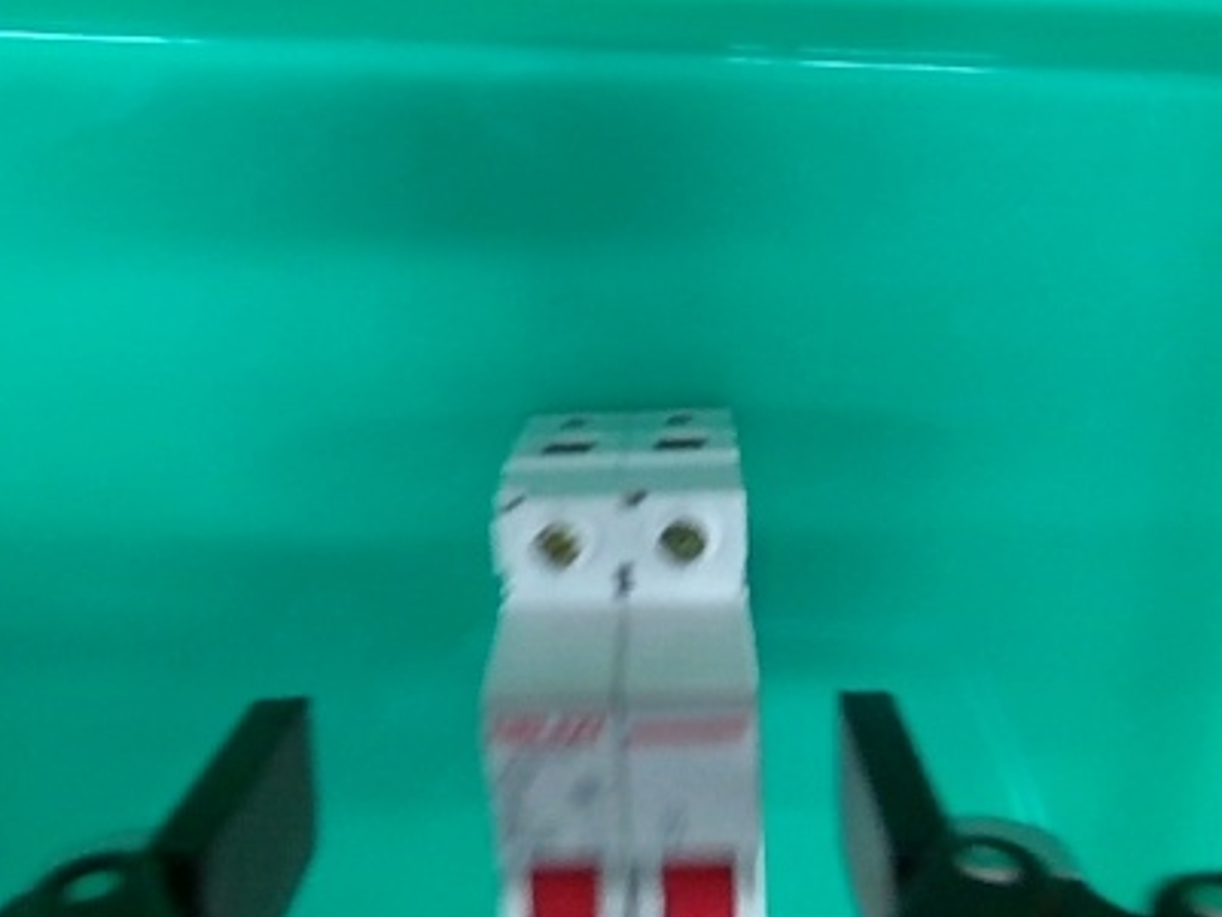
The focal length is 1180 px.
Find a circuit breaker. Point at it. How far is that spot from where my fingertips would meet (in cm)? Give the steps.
Where the fingertips would meet: at (572, 738), depth ~ 16.4 cm
Circuit breaker: at (620, 702), depth ~ 15.0 cm
Ahead = object depth - fingertip depth = 15.0 - 16.4 = -1.4 cm
Right of the fingertips ~ 0.7 cm
Down from the fingertips ~ -1.0 cm
Straight-line distance = sqrt(ahead**2 + right**2 + down**2) = sqrt((-1.4)**2 + 0.7**2 + (-1.0)**2) = 1.9 cm
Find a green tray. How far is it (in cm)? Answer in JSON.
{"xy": [1126, 260], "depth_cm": 19.7}
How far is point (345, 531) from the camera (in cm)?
21.3
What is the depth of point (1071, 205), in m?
0.194
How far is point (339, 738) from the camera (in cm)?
22.4
